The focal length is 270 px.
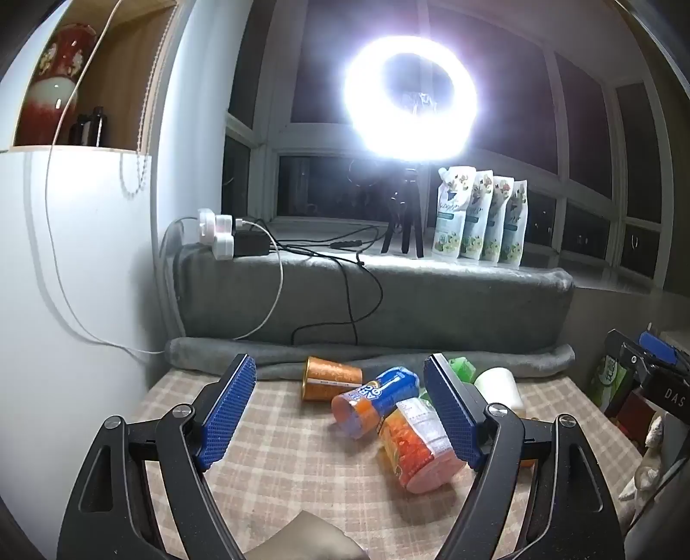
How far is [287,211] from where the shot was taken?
1171 mm

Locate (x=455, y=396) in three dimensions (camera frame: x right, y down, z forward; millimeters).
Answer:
(41, 39, 82)

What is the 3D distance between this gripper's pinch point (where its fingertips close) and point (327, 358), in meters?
0.318

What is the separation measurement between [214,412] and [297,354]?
0.365 meters

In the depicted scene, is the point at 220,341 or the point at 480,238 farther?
the point at 480,238

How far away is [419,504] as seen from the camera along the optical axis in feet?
0.695

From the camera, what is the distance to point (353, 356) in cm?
44.1

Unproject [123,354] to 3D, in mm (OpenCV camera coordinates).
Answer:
(-370, 114, 328)

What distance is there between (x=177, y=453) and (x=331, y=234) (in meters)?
1.123

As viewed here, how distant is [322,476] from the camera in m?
0.253

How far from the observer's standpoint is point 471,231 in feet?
1.902

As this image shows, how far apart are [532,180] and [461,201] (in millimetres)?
958

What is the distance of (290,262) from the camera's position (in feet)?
1.378

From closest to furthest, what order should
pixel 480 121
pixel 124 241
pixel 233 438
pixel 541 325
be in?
pixel 233 438 < pixel 124 241 < pixel 541 325 < pixel 480 121

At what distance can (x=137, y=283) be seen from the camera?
0.373 m

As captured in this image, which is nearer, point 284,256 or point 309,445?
point 309,445

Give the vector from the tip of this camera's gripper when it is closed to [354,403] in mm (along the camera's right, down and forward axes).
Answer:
(18, 108, 173)

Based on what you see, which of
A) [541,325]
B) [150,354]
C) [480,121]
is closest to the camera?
[150,354]

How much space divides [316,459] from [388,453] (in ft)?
0.298

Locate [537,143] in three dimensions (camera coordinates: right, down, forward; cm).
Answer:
(108.0, -79.1, 99.5)

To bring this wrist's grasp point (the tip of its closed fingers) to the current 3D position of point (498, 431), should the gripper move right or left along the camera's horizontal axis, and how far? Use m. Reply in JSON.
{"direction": "right", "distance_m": 0.048}

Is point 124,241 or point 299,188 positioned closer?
point 124,241

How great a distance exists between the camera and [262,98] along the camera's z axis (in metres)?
0.912

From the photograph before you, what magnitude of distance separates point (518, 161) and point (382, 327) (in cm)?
124.1

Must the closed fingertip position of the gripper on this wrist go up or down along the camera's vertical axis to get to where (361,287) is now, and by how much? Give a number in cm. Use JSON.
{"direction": "up", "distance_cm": 3.4}

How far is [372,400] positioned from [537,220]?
142.7cm

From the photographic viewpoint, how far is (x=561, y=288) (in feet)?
1.382
